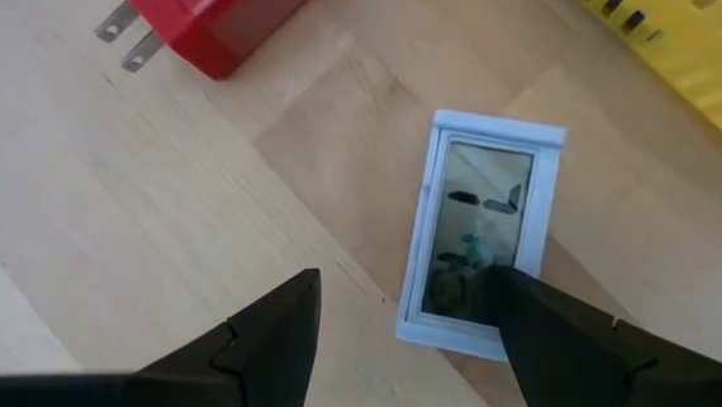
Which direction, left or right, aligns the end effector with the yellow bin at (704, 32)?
right
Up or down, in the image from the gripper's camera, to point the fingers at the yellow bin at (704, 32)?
up
